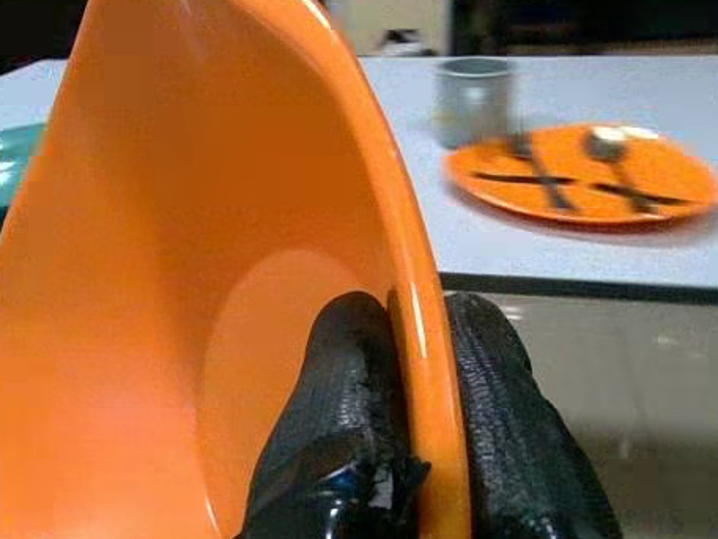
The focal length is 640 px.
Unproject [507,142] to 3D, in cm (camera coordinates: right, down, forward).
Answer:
(14.3, -12.2, 62.0)

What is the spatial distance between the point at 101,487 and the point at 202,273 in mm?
74

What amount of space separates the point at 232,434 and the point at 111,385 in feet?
0.152

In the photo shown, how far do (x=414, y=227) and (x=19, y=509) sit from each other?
0.172m

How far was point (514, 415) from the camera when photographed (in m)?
0.065

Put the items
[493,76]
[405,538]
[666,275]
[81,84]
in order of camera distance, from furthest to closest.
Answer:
[493,76]
[666,275]
[81,84]
[405,538]

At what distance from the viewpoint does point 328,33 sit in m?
0.083

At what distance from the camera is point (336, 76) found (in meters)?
0.079

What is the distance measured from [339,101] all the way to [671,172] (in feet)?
1.752

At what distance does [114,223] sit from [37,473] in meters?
0.079

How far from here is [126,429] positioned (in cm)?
18.9

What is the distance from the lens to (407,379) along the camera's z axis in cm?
6.7

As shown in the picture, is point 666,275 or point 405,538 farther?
point 666,275

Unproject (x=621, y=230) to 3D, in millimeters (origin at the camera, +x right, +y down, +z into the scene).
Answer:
(194, -29, 476)

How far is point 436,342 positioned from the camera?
0.214 ft

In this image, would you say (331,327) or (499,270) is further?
(499,270)

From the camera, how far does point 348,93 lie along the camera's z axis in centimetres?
7.7

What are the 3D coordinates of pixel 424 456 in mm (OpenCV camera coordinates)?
(6, 18, 61)

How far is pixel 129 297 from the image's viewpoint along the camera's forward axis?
0.183m

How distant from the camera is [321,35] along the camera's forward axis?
0.083m

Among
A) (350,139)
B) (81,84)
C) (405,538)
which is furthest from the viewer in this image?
(81,84)

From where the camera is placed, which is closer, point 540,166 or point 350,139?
point 350,139

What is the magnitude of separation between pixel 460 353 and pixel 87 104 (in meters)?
0.123
